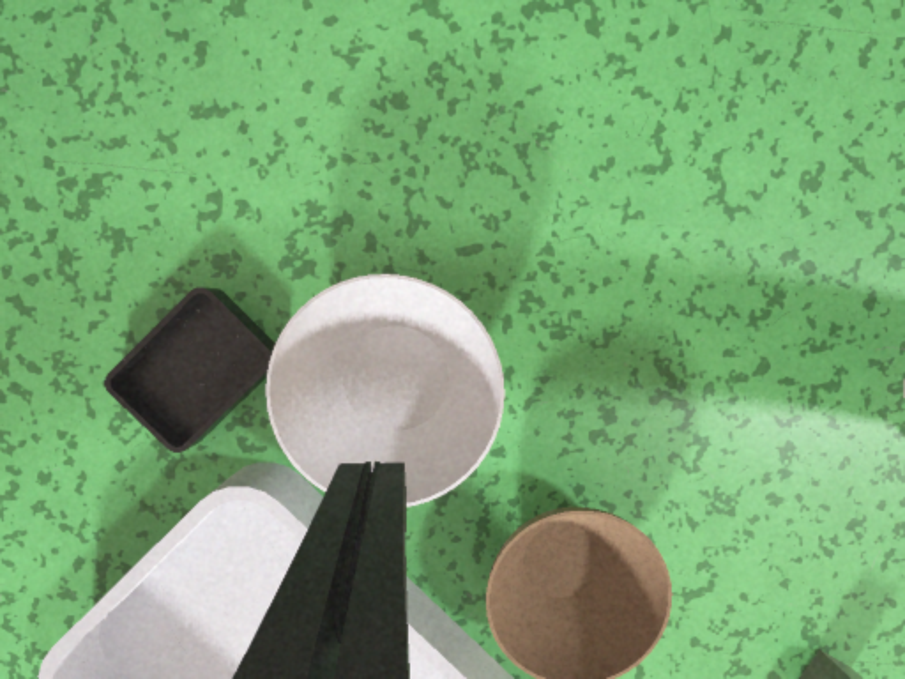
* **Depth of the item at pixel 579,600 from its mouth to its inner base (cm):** 3 centimeters
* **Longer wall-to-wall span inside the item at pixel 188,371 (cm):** 7 centimeters
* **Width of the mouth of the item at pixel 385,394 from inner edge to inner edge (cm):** 10 centimeters
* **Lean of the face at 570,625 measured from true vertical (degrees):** 43°
